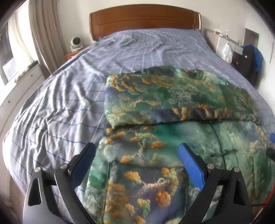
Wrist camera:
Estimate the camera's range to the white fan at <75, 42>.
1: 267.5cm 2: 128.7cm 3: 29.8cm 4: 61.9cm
2
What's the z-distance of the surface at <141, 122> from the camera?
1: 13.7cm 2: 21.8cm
2
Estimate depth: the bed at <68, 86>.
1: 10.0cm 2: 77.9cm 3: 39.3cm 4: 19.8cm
3
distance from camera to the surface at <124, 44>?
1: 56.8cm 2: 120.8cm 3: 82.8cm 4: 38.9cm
3
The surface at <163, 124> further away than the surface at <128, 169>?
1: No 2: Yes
2
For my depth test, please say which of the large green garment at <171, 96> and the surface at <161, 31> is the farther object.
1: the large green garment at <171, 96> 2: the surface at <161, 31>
2
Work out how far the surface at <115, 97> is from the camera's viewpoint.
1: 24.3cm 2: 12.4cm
1
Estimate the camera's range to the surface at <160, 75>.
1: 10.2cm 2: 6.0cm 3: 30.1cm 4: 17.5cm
3
